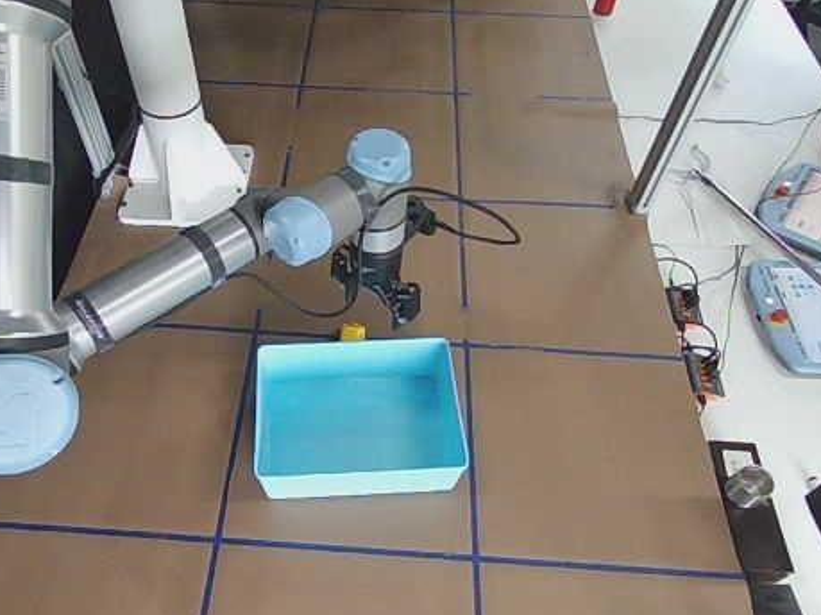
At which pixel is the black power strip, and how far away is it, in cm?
(702, 365), 128.8 cm
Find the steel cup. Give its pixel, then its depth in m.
(748, 487), 1.083 m
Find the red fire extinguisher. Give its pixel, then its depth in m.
(605, 0), 2.091 m
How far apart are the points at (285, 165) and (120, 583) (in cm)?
97.3
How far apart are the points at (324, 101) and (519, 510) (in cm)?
114.8
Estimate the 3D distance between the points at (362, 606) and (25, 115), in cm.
76.1
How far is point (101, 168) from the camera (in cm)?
143.1
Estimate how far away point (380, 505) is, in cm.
105.7
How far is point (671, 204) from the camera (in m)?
1.609
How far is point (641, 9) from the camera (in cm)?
215.4
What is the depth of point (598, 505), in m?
1.058
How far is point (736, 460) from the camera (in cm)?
113.8
